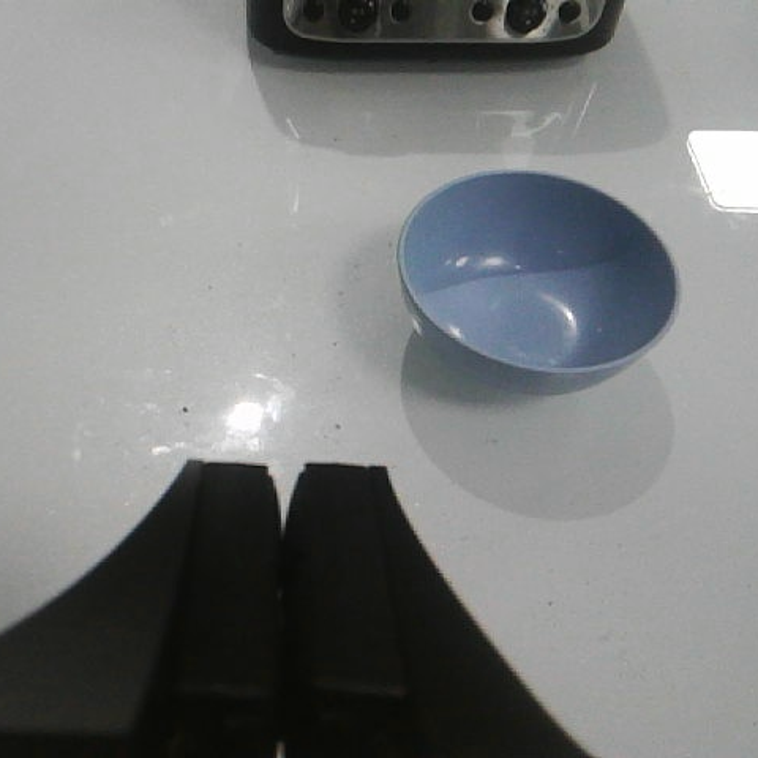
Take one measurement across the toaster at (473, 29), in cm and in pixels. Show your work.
Actual size ≈ 25.5 cm
Opposite edges: (250, 29), (615, 29)
Apparent size = 615 - 250 = 365 px
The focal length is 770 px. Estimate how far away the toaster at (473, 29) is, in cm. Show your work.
Depth = focal length × actual size / apparent size = 770 × 25.5 / 365 = 53.8 cm
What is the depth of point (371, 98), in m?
0.551
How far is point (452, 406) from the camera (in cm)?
40.0
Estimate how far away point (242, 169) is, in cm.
50.7
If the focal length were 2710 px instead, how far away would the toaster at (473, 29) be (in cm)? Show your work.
Depth = focal length × actual size / apparent size = 2710 × 25.5 / 365 = 189.3 cm
